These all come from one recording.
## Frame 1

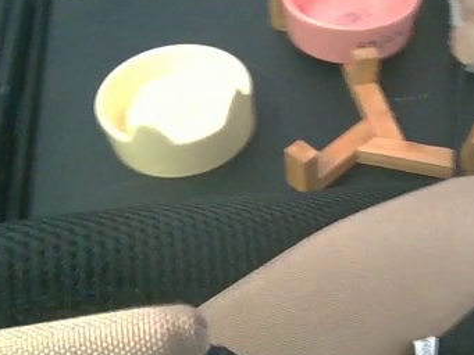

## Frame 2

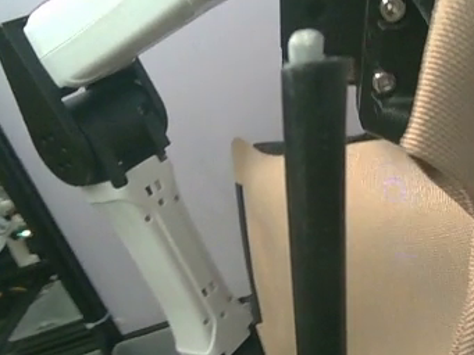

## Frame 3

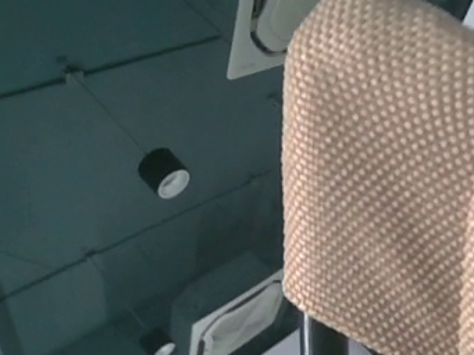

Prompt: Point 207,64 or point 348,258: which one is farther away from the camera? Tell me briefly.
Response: Point 207,64, I'd say.

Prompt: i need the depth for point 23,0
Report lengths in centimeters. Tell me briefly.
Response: 245.4 cm from the camera.

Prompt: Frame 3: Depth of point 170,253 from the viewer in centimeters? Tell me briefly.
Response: Roughly 384.6 cm from the viewpoint.

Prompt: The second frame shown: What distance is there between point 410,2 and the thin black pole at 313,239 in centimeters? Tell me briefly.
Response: I'd say 9.9 cm.

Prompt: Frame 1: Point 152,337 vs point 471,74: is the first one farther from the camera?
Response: No

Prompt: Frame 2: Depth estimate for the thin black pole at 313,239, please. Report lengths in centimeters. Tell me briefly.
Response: About 6.1 cm.

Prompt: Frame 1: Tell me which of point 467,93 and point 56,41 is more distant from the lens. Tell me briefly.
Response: Looks like point 56,41.

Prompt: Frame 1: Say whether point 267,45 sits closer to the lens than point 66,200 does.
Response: No

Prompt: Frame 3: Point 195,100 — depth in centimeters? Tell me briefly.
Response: 324.5 cm.

